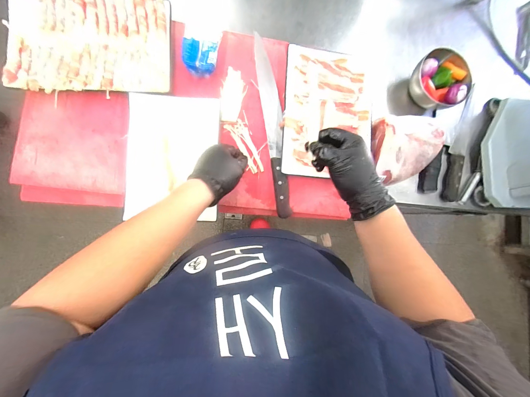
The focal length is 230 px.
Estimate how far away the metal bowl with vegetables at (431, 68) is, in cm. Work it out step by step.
Edge pixels: (408, 81), (472, 80)
Physical span ≈ 16.6 cm
Apparent span = sqrt((472 - 408)^2 + (81 - 80)^2) = 64 px
Depth = focal length * physical span / apparent span = 230 * 16.6 / 64 = 59.7 cm
